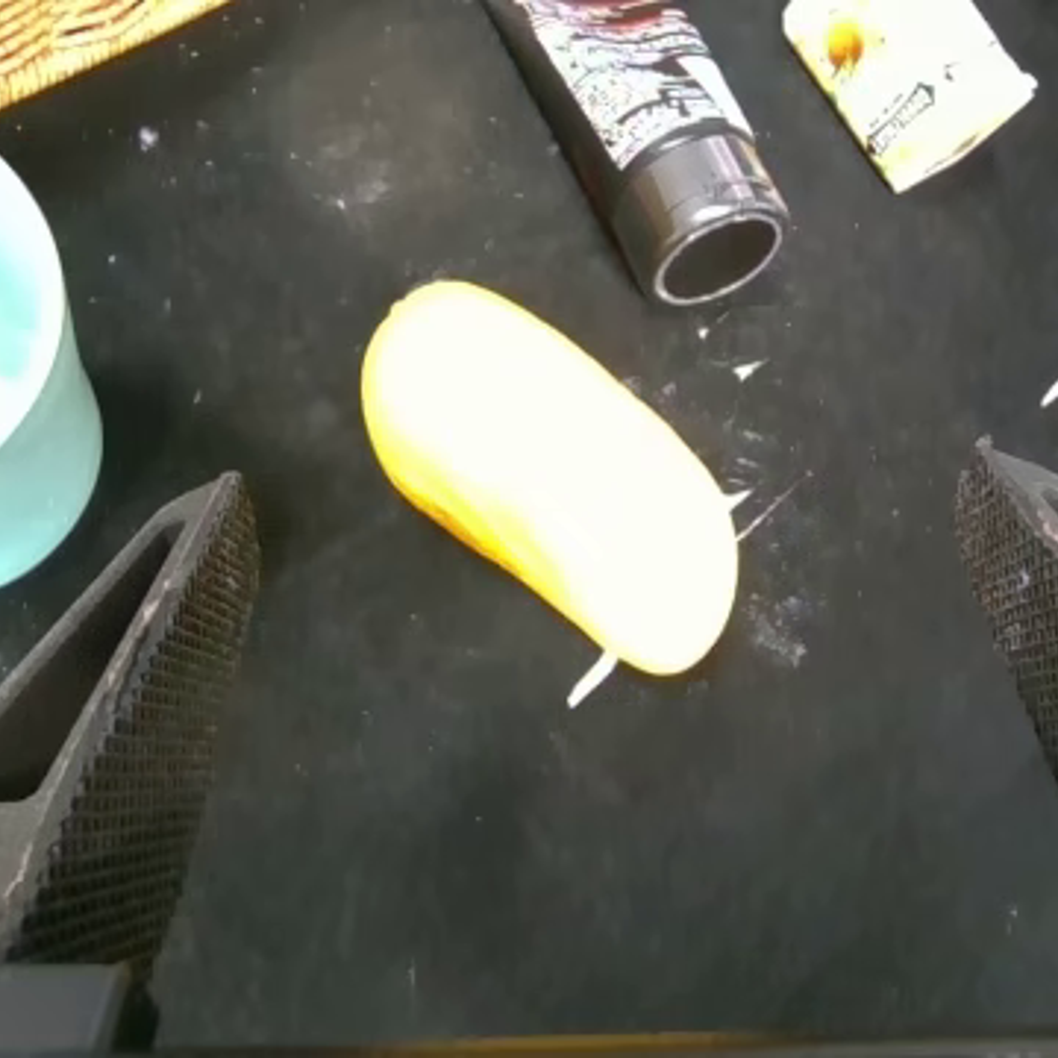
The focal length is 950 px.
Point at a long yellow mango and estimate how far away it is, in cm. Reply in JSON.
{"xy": [524, 451], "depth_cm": 23.2}
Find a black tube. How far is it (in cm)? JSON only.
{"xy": [615, 60], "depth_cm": 29.2}
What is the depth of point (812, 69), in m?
0.351
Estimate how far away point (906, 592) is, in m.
0.306
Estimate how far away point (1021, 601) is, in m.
0.105
